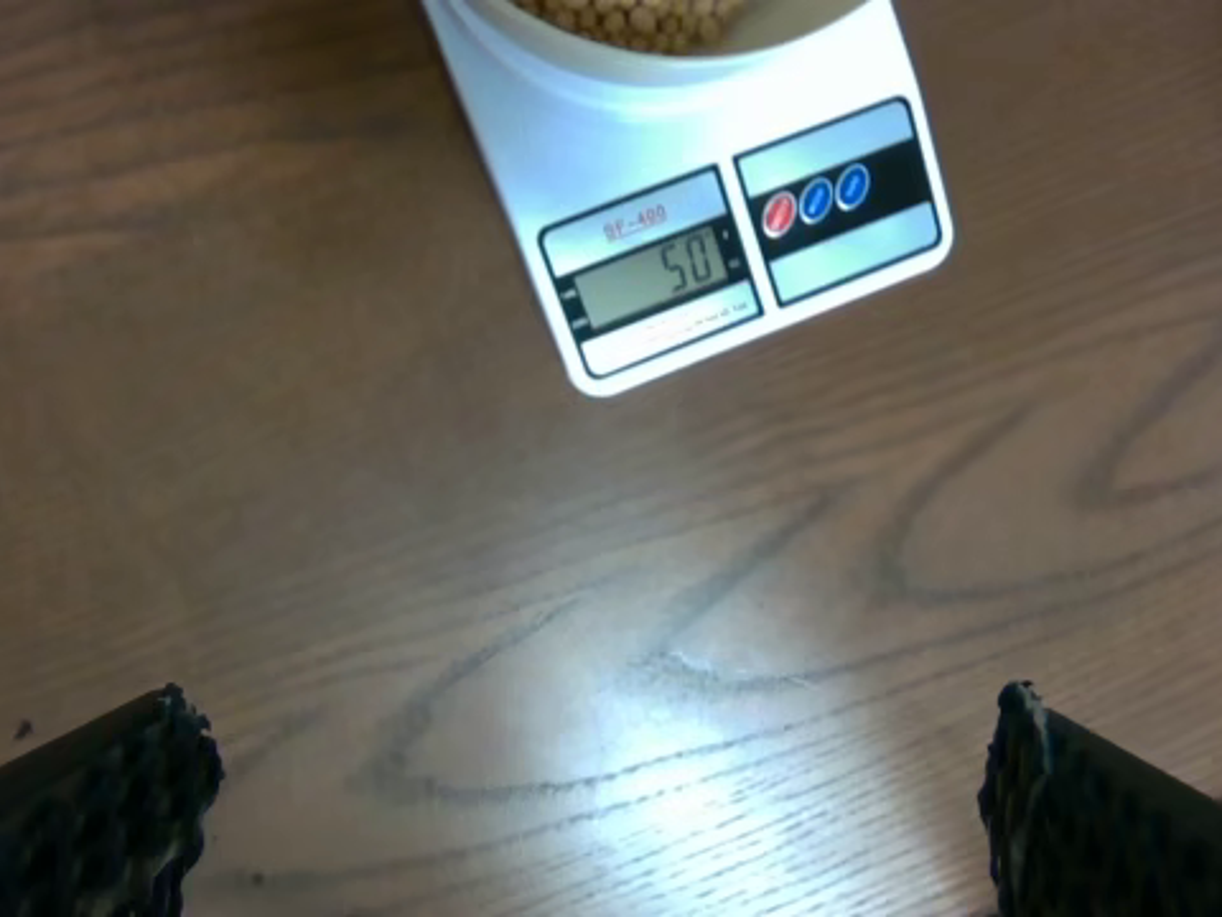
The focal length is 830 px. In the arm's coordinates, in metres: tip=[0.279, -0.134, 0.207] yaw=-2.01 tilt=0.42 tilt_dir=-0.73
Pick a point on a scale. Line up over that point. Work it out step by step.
Scale: pixel (721, 199)
Where the gripper would land: (530, 518)
Error right in the picture ≈ 0.064 m
Error up in the picture ≈ 0.113 m
Picture right, in the arm's axes = (cos(yaw), sin(yaw)) = (cos(-2.01), sin(-2.01)) = (-0.425, -0.905)
Picture up, in the arm's axes = (-sin(yaw), cos(yaw)) = (0.905, -0.425)
Move = error right × picture right + error up × picture up = 0.064 × (-0.425, -0.905) + 0.113 × (0.905, -0.425) = (0.075, -0.106) m
Goal = tip + move = (0.279, -0.134) + (0.075, -0.106) = (0.354, -0.240) m
Length of the move = √(0.075² + (-0.106)²) = 0.130 m
Already lined up (within 0.02 m)? 0.130 ≥ 0.02, so no
